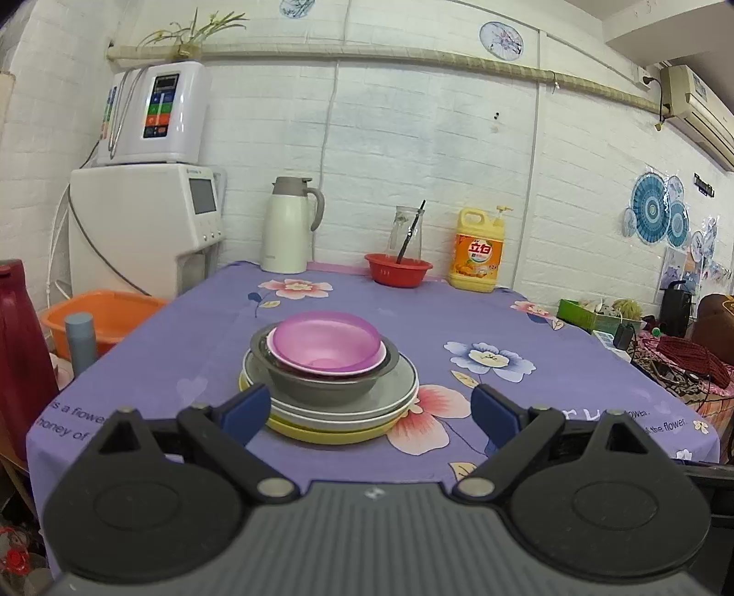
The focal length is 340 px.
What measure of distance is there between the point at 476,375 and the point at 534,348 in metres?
0.192

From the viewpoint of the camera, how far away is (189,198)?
710mm

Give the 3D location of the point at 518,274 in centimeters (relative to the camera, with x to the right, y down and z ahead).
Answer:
(47.7, -10.4, 109.7)

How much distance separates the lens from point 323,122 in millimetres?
900

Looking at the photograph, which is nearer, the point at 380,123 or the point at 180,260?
the point at 180,260

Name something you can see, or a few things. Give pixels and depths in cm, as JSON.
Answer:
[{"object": "grey bowl", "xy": [320, 382], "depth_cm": 26.8}, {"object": "pink bowl", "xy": [327, 345], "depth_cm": 32.0}]

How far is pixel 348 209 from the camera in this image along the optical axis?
3.234ft

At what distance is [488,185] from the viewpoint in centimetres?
100.7

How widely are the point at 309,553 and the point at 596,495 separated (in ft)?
0.173

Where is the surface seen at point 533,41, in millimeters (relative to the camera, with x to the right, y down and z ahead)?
(557, -948, 856)

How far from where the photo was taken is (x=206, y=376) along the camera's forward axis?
1.131 feet

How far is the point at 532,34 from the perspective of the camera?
848mm

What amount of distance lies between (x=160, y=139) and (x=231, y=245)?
0.403 m

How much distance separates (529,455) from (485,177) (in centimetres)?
107.2

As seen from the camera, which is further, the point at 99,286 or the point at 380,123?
the point at 380,123

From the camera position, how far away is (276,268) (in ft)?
2.855

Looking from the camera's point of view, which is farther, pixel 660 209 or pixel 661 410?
pixel 660 209

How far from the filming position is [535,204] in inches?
40.76
